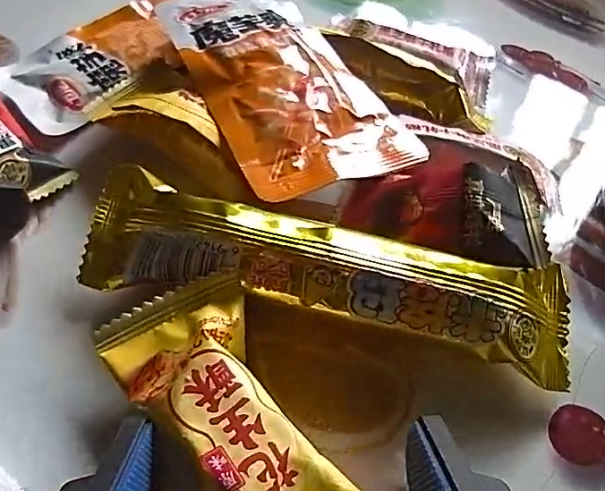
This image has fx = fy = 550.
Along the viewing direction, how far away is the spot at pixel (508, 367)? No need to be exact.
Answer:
About 14 cm from the camera.
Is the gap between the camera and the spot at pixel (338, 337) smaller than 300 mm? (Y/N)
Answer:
Y
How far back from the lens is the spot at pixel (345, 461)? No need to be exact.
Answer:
About 12 cm from the camera.
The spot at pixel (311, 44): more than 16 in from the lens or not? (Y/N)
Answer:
N
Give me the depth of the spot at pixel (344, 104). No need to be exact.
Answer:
Depth: 17 cm.
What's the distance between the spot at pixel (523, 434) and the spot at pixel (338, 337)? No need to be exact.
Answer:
Around 6 cm.
